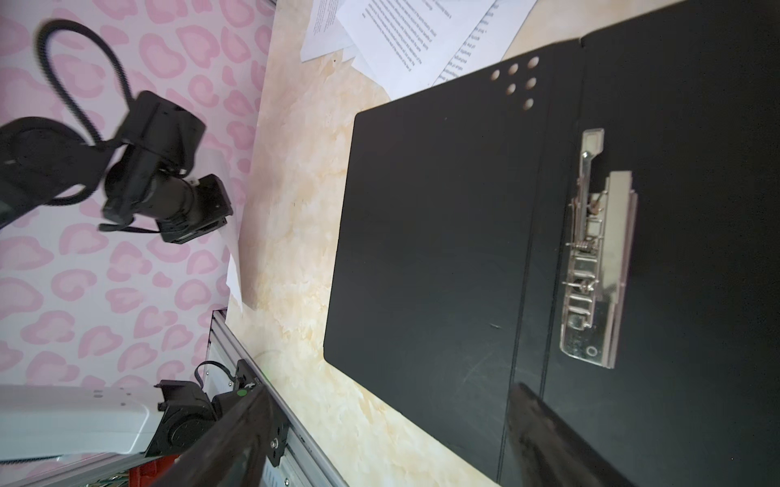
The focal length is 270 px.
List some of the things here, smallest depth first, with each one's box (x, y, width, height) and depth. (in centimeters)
1. white printed paper: [434, 0, 102, 84], 24.0 cm
2. black folder: [324, 0, 456, 487], 24.3 cm
3. white printed paper: [337, 0, 157, 99], 30.6 cm
4. white printed paper: [352, 52, 27, 32], 36.4 cm
5. white printed paper: [300, 0, 53, 62], 43.1 cm

